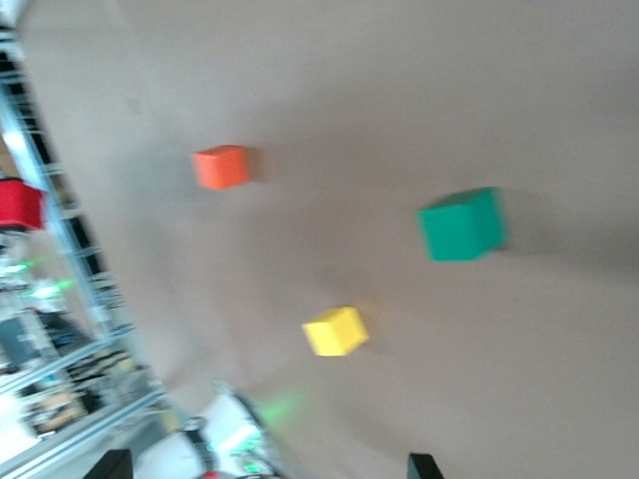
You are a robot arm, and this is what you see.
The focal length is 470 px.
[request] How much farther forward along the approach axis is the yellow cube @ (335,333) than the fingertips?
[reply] ~43.2 cm
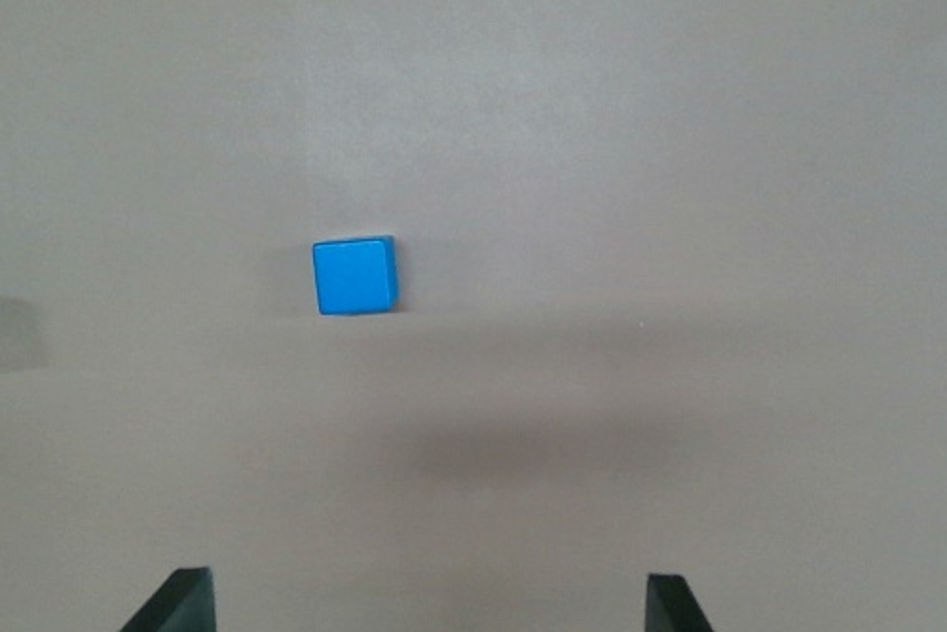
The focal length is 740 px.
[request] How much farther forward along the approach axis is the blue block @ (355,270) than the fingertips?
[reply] ~34.4 cm
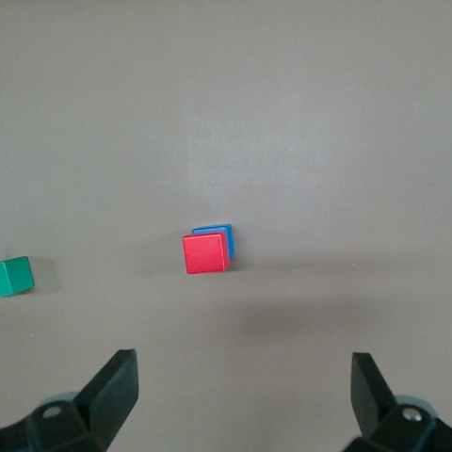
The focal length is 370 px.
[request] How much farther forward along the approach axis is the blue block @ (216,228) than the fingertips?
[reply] ~35.2 cm
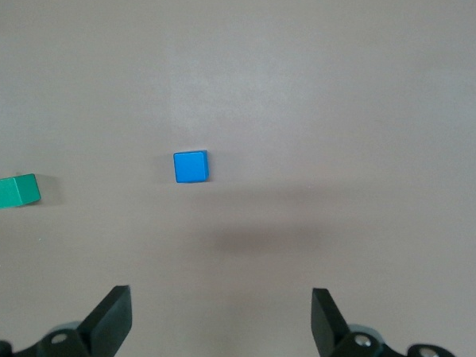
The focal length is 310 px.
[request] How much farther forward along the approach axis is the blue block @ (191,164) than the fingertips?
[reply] ~35.1 cm
